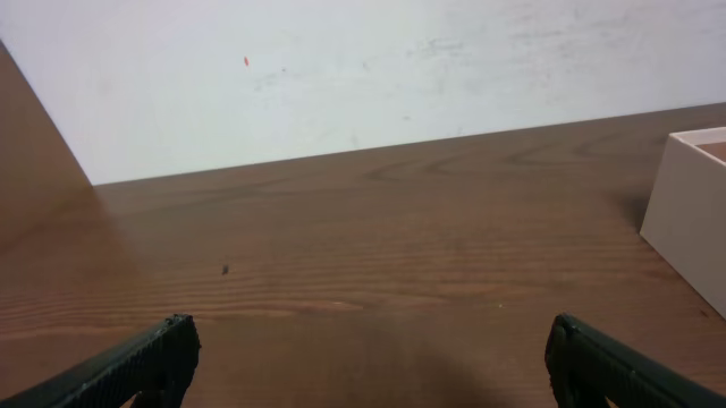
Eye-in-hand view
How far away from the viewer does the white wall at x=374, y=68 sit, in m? Roughly 0.546 meters from the viewpoint.
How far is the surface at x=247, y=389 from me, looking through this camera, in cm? About 27.2 centimeters from the camera.
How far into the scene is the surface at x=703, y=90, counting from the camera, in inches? The depth is 22.1 inches.
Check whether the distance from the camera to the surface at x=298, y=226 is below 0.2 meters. No
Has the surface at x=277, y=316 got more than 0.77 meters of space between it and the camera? No
